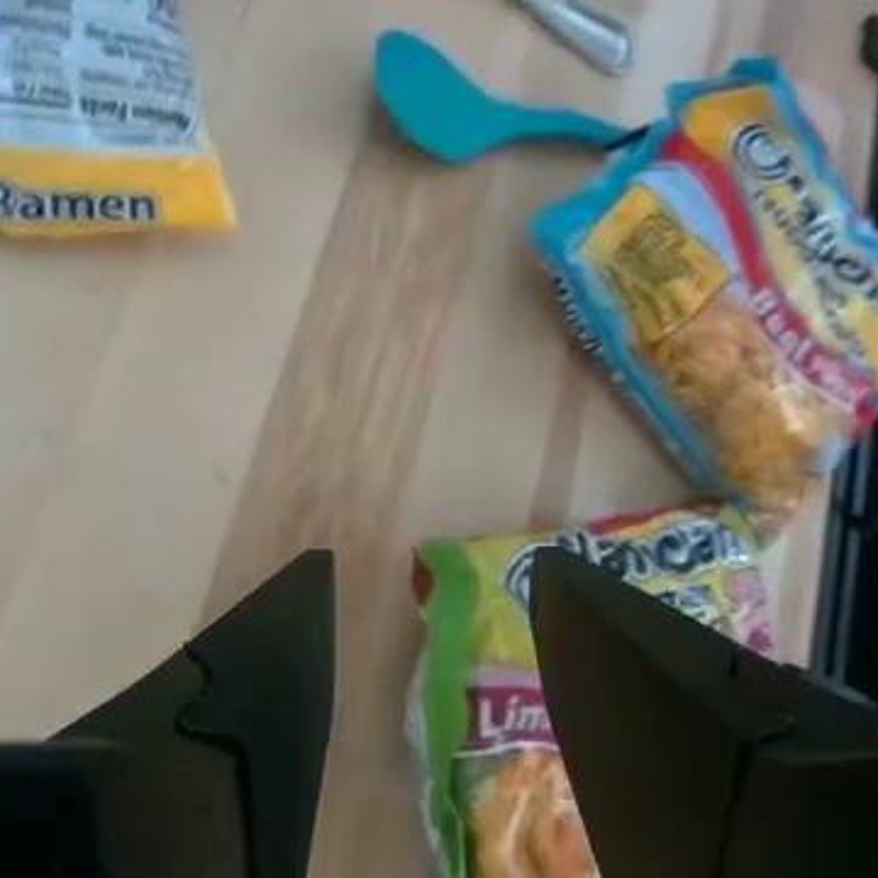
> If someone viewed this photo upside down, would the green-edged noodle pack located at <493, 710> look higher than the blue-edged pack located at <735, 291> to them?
Yes.
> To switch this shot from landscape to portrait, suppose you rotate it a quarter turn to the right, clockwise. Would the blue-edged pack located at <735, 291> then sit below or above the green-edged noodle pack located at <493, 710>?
Below.
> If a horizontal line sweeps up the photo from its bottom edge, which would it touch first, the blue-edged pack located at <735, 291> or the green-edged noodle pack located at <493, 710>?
The green-edged noodle pack.
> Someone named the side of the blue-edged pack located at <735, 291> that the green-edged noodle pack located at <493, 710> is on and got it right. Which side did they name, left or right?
Left.
